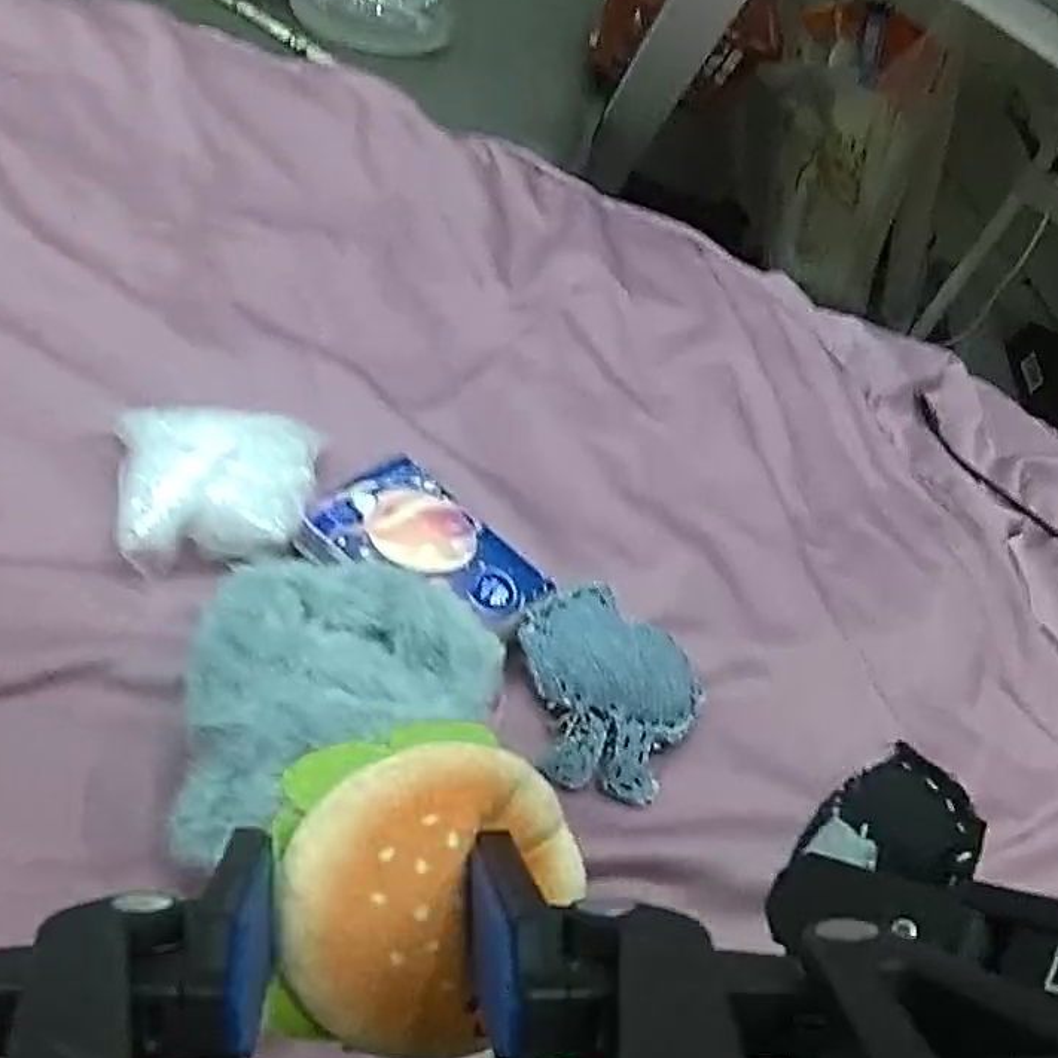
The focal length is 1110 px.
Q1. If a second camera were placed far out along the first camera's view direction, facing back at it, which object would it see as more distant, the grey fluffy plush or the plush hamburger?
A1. the plush hamburger

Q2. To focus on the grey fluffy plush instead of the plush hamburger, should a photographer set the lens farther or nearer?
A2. farther

